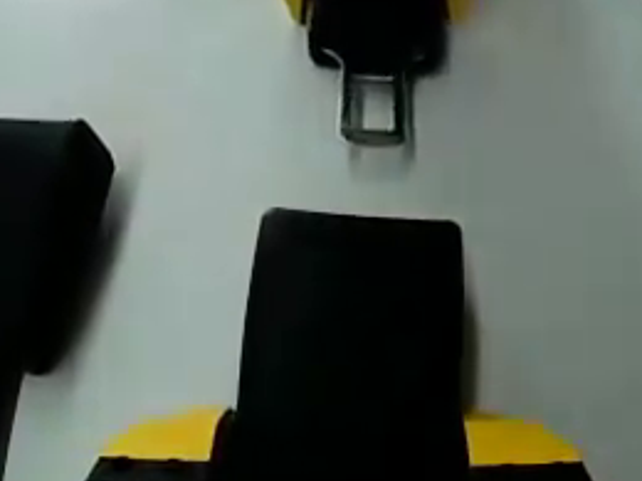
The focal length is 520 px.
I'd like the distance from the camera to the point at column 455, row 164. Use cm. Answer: 16.4 centimetres
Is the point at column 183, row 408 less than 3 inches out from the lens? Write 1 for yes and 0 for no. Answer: 0
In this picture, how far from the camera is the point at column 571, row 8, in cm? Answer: 20.4 centimetres
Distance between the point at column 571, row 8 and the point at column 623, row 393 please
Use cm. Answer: 17.2 centimetres
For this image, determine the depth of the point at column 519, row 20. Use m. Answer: 0.198 metres
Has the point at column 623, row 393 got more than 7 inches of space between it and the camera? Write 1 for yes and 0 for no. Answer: 0
